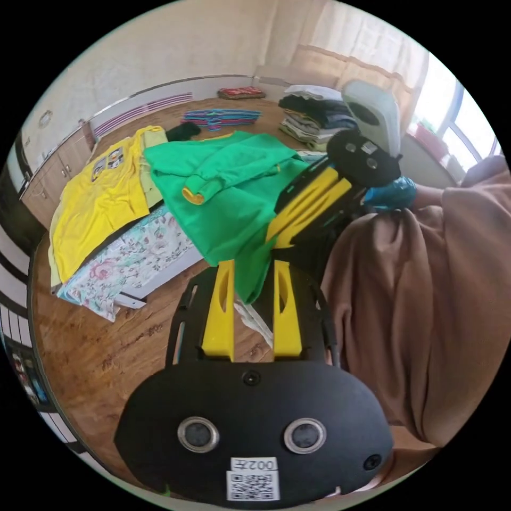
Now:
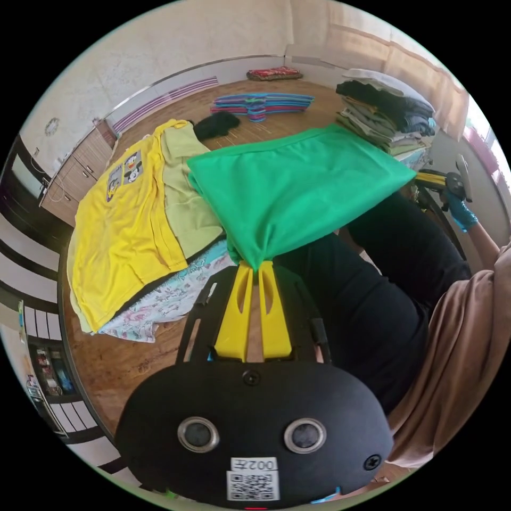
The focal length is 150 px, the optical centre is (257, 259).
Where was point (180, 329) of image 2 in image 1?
[141, 318]
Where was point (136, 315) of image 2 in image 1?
[100, 270]
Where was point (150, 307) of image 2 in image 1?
[114, 262]
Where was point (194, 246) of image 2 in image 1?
[155, 199]
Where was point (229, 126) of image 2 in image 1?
[191, 134]
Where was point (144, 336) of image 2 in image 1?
[105, 311]
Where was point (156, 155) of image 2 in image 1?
[135, 149]
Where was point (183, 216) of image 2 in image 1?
[151, 179]
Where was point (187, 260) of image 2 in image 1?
[149, 209]
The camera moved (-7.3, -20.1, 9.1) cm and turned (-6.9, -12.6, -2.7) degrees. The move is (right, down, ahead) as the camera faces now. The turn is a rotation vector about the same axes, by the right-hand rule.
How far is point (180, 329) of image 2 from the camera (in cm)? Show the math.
Match in image 1: (141, 318)
Lens distortion: too large to triangulate
Estimated depth ≈ 79.7 cm
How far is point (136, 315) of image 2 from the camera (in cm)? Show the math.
Match in image 1: (100, 270)
Lens distortion: too large to triangulate
Estimated depth ≈ 34.1 cm
